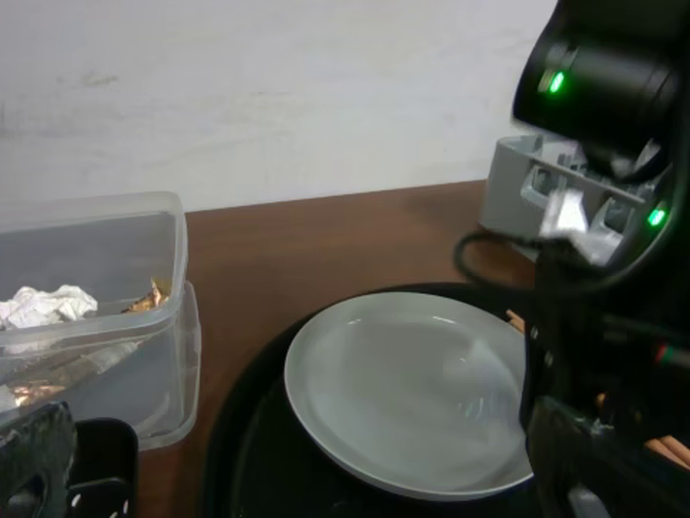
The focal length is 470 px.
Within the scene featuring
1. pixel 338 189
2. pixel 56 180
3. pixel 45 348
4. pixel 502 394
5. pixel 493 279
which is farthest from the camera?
pixel 338 189

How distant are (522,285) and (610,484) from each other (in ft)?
1.38

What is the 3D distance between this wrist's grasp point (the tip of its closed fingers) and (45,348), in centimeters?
18.6

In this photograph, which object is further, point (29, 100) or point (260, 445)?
point (29, 100)

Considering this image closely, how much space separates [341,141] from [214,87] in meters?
0.18

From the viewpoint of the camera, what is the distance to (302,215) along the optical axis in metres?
0.60

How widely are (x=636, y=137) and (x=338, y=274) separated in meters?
0.34

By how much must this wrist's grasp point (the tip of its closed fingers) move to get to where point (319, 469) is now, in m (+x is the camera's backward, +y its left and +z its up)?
(-0.182, 0.006, -0.092)

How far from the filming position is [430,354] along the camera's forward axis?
369 millimetres

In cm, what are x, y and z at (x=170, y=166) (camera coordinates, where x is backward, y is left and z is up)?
(-56.4, 21.8, 11.5)

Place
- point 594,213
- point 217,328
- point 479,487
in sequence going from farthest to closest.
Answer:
point 594,213
point 217,328
point 479,487

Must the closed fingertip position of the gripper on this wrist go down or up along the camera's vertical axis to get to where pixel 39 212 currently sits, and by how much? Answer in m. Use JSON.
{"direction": "up", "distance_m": 0.072}

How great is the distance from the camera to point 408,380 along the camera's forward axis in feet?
1.13

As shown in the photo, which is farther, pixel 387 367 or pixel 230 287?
pixel 230 287

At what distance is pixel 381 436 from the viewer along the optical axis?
300mm

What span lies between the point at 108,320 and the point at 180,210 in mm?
146

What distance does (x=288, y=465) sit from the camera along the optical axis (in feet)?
0.91

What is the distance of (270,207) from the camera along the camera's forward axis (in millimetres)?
620

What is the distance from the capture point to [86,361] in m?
0.23

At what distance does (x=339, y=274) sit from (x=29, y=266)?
0.921 ft

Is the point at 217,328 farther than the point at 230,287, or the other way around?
the point at 230,287

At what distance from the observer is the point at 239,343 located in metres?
0.38

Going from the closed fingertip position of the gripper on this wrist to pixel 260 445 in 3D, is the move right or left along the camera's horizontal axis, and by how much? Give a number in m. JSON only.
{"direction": "left", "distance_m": 0.044}

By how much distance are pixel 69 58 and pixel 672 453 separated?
0.62 metres

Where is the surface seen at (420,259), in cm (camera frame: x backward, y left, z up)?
(-51.2, -8.0, -0.1)

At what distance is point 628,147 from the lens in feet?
0.56

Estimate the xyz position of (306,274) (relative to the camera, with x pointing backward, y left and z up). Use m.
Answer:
(-0.477, 0.040, -0.015)
